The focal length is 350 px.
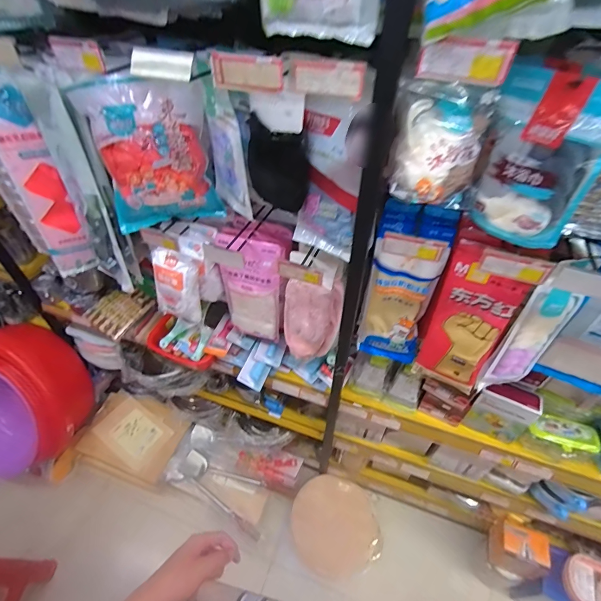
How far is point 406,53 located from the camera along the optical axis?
1.477 ft

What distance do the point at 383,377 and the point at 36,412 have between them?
145.0cm

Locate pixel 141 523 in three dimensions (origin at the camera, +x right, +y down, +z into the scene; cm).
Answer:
(-63.8, 89.5, 138.9)

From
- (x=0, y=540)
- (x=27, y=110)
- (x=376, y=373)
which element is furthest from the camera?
(x=0, y=540)

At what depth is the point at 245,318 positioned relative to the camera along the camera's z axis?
101.9 centimetres

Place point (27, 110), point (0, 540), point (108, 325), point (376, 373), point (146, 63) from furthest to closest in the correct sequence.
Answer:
point (0, 540)
point (108, 325)
point (376, 373)
point (27, 110)
point (146, 63)

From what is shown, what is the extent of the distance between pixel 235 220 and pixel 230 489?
3.626 ft

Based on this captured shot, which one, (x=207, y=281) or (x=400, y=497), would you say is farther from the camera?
(x=400, y=497)

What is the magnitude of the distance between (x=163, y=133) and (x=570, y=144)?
681mm

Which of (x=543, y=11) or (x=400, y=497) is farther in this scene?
(x=400, y=497)

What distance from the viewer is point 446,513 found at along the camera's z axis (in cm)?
133.7

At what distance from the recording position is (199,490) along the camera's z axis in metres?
1.357

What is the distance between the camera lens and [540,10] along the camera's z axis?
1.257 feet

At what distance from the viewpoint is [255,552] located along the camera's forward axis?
1.327 meters

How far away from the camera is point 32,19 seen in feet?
2.083

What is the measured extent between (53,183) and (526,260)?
98.7 cm

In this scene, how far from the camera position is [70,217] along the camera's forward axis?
2.890 ft

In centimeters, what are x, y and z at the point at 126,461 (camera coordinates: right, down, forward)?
(-71.3, 66.0, 141.7)

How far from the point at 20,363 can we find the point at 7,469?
437 millimetres

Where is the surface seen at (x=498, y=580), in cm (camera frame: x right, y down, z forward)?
(70.6, 99.9, 123.3)

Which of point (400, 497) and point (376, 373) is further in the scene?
point (400, 497)

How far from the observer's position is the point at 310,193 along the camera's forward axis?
0.693 metres

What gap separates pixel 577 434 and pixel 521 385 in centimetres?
19.0
